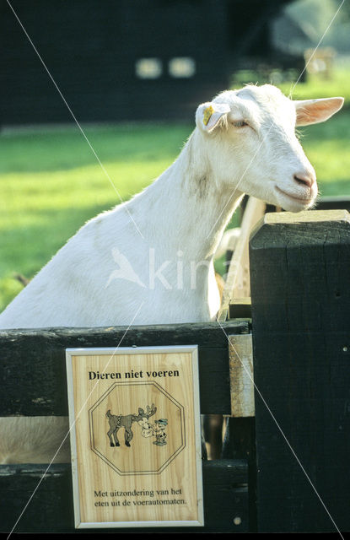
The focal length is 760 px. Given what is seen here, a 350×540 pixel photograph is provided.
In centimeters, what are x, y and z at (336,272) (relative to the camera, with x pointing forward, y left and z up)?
(208, -45, -1)

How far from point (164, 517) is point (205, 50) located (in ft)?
71.9

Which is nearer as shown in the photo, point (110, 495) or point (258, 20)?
point (110, 495)

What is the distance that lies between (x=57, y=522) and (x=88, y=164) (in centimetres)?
1396

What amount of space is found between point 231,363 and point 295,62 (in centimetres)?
2757

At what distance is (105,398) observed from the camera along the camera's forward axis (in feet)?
7.22

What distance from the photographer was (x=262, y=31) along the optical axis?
29609mm

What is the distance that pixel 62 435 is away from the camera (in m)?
2.78

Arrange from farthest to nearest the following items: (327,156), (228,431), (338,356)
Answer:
1. (327,156)
2. (228,431)
3. (338,356)

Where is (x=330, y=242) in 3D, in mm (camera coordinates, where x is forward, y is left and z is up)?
(2076, -426, 75)

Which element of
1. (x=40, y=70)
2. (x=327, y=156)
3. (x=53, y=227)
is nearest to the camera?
(x=53, y=227)

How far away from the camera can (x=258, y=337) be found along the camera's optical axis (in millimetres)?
2127

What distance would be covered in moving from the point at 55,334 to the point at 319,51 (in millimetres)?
47819

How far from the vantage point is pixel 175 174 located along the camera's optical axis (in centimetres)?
312

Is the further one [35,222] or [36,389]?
[35,222]

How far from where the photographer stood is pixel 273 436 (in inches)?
85.0

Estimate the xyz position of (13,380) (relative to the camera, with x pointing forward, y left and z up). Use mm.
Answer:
(2223, 473, -323)

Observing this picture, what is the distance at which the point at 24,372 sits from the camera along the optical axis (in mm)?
2215

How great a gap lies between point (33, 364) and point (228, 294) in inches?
41.5

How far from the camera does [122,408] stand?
2.20 m

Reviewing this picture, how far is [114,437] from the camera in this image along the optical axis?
7.24 ft

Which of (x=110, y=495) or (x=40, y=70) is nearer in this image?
(x=110, y=495)

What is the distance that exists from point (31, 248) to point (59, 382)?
20.4 feet
